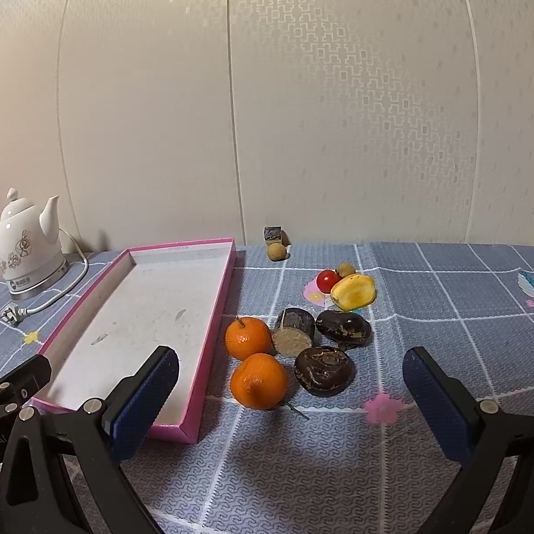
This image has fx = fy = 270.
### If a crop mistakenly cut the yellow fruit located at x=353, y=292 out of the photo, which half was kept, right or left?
left

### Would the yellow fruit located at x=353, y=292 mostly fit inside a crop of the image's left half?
no

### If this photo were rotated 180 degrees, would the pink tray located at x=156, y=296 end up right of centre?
yes

